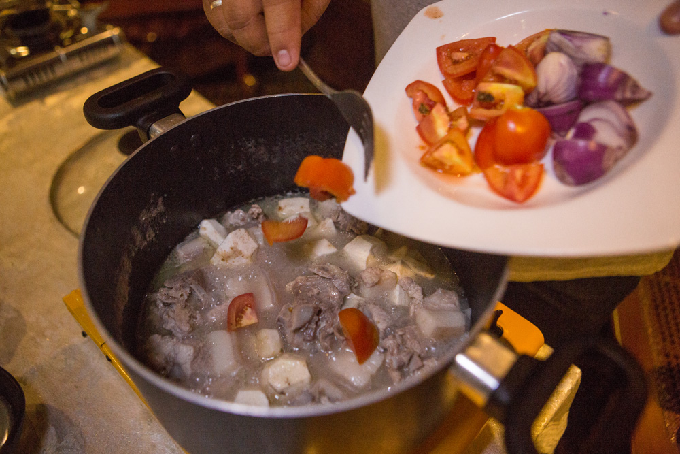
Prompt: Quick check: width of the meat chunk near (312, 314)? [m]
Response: 0.047 meters

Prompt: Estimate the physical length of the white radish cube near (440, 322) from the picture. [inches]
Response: 1.6 inches

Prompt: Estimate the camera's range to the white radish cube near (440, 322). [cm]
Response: 44.8 centimeters

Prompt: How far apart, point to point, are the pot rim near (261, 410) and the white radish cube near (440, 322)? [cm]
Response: 19.4 centimeters

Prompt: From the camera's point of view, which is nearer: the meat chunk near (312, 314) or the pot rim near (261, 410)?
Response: the pot rim

